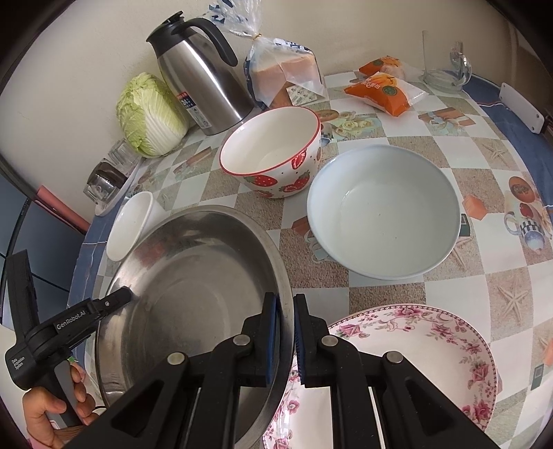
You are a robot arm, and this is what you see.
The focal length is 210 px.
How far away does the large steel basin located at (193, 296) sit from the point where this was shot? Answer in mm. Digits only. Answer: 184
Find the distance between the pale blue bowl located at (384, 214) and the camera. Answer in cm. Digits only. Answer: 16.5
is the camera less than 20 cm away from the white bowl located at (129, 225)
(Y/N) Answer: N
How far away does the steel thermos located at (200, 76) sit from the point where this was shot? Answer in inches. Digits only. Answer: 10.6
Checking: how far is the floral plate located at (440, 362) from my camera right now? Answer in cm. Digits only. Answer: 10.6
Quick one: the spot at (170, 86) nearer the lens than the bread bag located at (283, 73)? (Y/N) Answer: N
